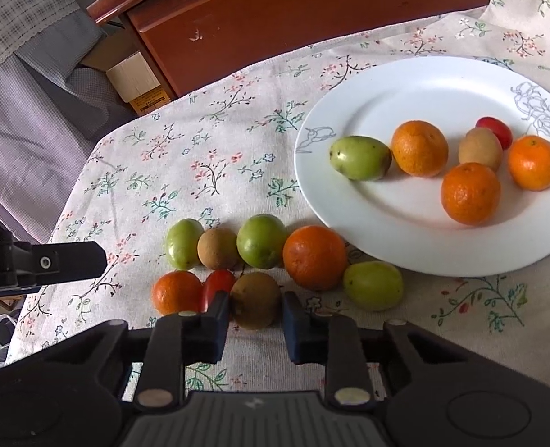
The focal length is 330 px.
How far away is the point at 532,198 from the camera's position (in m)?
0.147

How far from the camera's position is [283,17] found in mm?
310

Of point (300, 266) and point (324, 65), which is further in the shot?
point (324, 65)

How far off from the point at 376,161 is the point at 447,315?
0.093 meters

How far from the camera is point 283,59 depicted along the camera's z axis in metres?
0.338

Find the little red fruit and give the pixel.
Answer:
[218, 285]

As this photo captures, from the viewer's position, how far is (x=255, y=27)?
1.045 ft

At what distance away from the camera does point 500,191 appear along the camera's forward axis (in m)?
0.140

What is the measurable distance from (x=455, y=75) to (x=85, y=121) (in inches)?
21.79

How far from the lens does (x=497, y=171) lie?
16.6 cm

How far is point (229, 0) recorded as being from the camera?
293 millimetres

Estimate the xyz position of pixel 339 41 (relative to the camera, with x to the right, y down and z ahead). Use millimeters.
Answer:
(72, -196, 321)

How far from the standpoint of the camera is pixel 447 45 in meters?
0.274

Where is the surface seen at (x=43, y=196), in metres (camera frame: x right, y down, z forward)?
(-0.439, -0.052, 0.527)

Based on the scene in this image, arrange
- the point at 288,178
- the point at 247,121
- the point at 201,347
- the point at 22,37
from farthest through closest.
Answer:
the point at 22,37 > the point at 247,121 > the point at 288,178 > the point at 201,347

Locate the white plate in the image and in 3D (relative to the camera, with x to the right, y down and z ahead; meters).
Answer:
(415, 242), at (0.071, 0.010, 0.158)

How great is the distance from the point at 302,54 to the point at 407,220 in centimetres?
24.3

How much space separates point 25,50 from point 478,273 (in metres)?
0.635

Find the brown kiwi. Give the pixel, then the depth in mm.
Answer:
(255, 301), 140 mm

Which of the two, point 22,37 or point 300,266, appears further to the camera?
point 22,37
